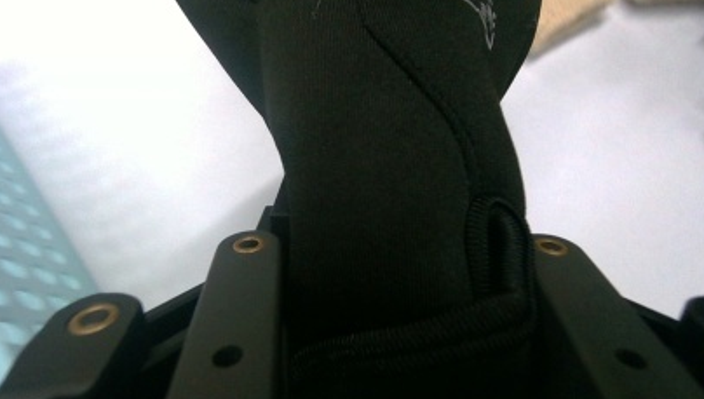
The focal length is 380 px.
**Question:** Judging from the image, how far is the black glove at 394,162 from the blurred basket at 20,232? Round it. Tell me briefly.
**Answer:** Straight line: 7in.

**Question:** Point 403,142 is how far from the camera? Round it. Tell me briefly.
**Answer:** 3in, roughly.

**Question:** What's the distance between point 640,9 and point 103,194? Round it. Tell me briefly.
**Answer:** I get 14in.

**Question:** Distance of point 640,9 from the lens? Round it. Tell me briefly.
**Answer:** It's about 10in away.

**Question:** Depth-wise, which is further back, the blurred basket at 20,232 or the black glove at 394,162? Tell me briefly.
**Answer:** The blurred basket is deeper.

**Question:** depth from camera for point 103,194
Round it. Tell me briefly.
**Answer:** I'd estimate 8in.

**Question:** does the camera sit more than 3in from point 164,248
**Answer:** Yep

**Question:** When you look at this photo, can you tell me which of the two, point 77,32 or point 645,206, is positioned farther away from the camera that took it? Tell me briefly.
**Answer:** Point 77,32 is the more distant one.

